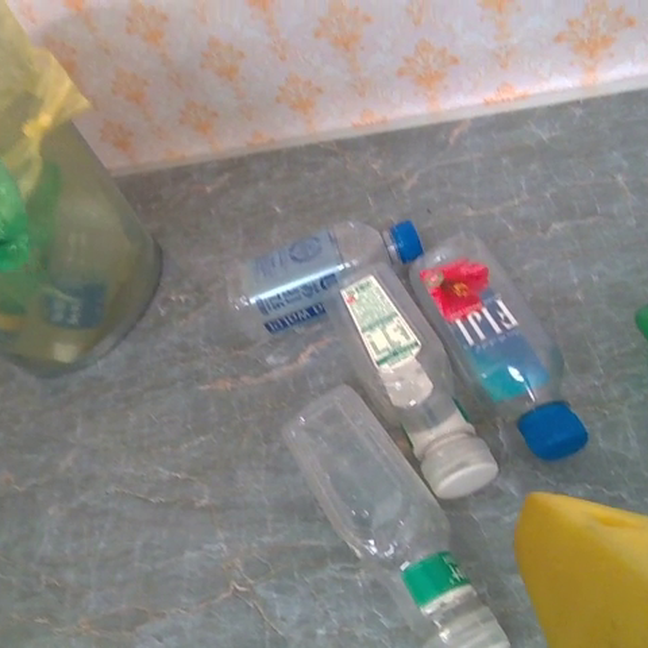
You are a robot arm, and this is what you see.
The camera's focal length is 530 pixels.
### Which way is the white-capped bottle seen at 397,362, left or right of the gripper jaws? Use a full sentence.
Relative to the gripper, the white-capped bottle seen at 397,362 is on the right.

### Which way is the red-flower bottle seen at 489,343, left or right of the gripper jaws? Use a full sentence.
Relative to the gripper, the red-flower bottle seen at 489,343 is on the right.

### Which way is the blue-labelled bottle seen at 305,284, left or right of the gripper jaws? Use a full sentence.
Relative to the gripper, the blue-labelled bottle seen at 305,284 is on the right.

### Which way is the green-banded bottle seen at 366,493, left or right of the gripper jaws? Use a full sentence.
Relative to the gripper, the green-banded bottle seen at 366,493 is on the right.

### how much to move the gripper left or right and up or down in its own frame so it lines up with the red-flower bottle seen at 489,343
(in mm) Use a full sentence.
Aligning the claw with the red-flower bottle seen at 489,343 in gripper coordinates takes 145 mm right and 80 mm down.

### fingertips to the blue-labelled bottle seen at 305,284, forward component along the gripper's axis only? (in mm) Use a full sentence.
The forward distance from the fingertips along the tool axis to the blue-labelled bottle seen at 305,284 is 315 mm.

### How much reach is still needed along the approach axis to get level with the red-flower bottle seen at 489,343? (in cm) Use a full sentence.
Along the gripper's pointing direction, the red-flower bottle seen at 489,343 lies ahead of the fingertips by 21.2 cm.

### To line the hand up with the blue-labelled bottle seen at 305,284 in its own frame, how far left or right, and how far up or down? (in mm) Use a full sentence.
To center the blue-labelled bottle seen at 305,284 on the tool axis, the gripper moves 43 mm right and 83 mm down.

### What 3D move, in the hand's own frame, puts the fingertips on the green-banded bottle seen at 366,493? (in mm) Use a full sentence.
The fingertips will meet the green-banded bottle seen at 366,493 after a gripper-frame move of 65 mm right, 145 mm down and 155 mm forward.

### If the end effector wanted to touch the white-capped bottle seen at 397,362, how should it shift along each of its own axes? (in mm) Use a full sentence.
In the end effector's own frame, reaching the white-capped bottle seen at 397,362 takes a move of 93 mm right, 98 mm down and 219 mm forward.

